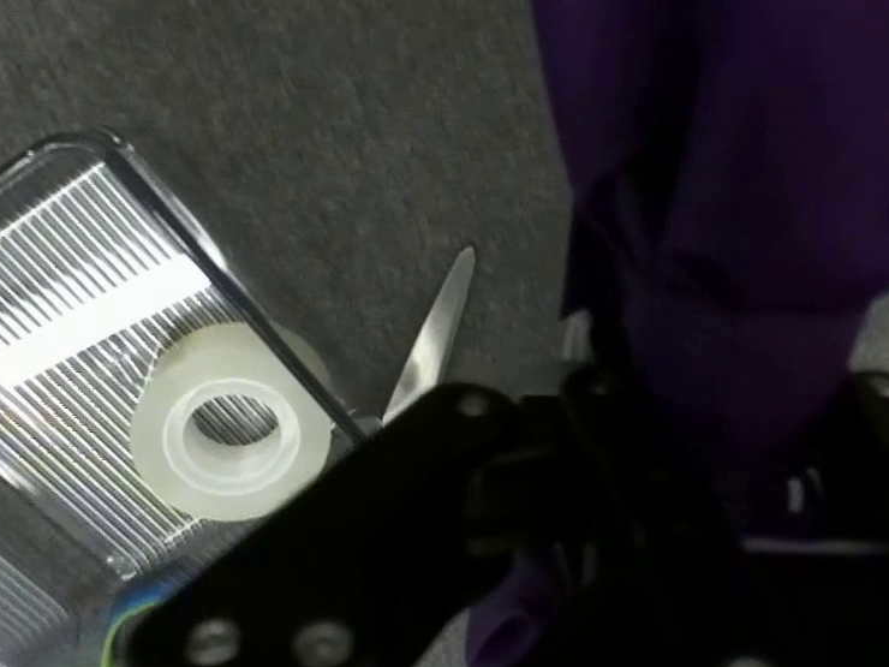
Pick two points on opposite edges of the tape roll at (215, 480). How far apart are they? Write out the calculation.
True size ≈ 4.8 cm
Edges: (153, 491), (288, 371)
Size in pixels = sqrt((288 - 153)^2 + (491 - 371)^2) = 181 px
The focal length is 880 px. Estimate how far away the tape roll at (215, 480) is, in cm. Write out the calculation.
Depth = focal length * true size / size in pixels = 880 * 4.8 / 181 = 23.3 cm
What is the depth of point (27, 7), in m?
0.217
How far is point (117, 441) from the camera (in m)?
0.258
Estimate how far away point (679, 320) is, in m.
0.131
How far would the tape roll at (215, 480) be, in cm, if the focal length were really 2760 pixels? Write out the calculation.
Depth = focal length * true size / size in pixels = 2760 * 4.8 / 181 = 73.2 cm
